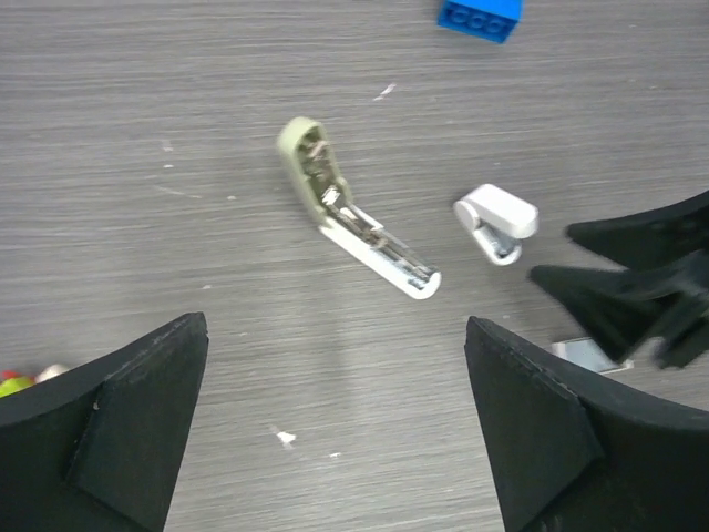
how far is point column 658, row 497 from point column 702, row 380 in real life 440 millimetres
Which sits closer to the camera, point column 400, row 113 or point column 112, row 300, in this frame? point column 112, row 300
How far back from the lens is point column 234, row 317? 363 millimetres
